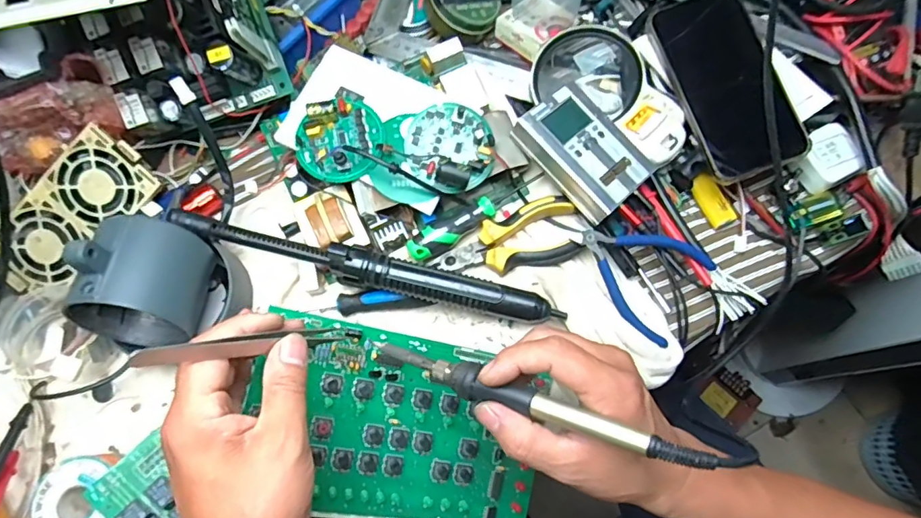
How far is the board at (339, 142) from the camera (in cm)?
41.1
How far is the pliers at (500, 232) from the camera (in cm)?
42.3
